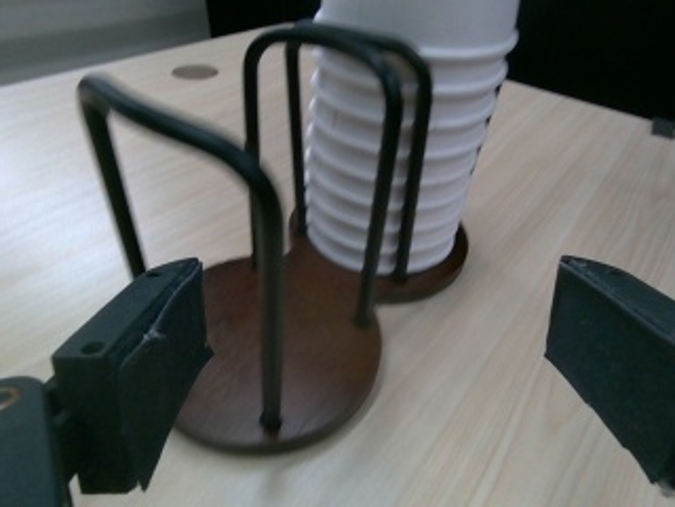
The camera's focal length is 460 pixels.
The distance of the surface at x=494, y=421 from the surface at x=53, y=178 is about 31 centimetres.
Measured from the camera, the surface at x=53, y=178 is 31 centimetres away.
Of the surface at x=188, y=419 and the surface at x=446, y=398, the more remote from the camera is the surface at x=446, y=398.
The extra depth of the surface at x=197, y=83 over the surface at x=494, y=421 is 27 centimetres.
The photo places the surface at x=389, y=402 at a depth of 20 centimetres.
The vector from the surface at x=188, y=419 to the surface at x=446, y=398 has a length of 11 centimetres.
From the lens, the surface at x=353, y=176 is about 21 centimetres away.
